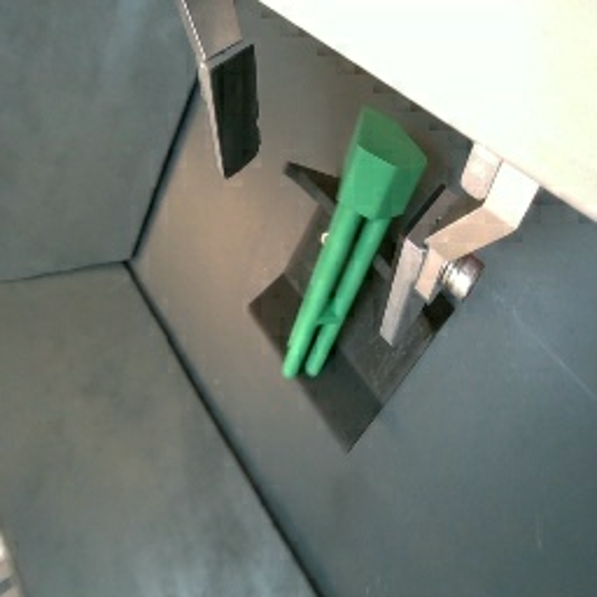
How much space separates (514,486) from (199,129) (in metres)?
0.357

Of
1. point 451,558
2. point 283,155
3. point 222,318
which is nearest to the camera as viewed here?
point 451,558

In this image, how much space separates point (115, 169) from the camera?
39.0 centimetres

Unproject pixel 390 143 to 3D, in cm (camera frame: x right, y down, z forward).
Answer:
(5.0, -5.9, 18.3)

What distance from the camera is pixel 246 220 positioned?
1.143ft

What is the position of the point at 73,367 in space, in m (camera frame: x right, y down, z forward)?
(-0.242, 0.057, 0.400)

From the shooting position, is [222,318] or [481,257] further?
[222,318]

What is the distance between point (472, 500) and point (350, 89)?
248 millimetres

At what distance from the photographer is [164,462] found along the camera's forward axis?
0.366 meters

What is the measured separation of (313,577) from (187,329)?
22.7 cm

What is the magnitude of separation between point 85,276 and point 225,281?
198 mm

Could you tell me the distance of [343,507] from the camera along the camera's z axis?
31.8 cm

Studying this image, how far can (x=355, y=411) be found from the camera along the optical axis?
0.280 m

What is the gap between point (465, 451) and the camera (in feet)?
0.857

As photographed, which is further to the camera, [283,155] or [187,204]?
[187,204]

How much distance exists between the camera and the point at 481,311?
248 mm

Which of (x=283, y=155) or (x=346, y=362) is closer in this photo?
(x=346, y=362)

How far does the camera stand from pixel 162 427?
0.378 metres

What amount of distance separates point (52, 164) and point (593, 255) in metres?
0.475

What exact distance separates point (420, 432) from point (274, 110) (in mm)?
237

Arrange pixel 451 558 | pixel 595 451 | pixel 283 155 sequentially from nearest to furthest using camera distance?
pixel 595 451 → pixel 451 558 → pixel 283 155

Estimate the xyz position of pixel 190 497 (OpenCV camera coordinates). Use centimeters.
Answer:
(-10.0, 14.7, 35.5)

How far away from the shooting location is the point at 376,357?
0.930 ft
